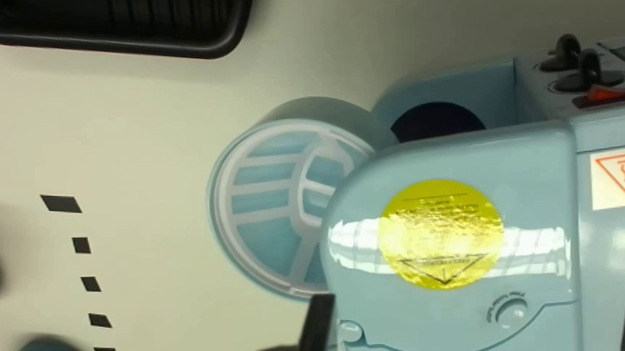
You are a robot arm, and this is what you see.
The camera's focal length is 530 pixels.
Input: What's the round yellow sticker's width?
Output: 0.065 meters
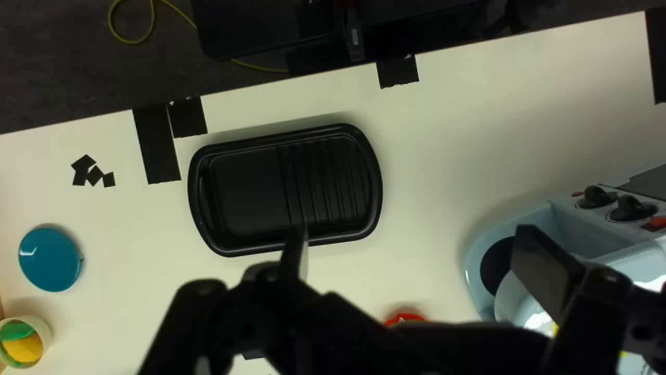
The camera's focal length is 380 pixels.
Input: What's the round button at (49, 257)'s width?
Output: 0.104 meters
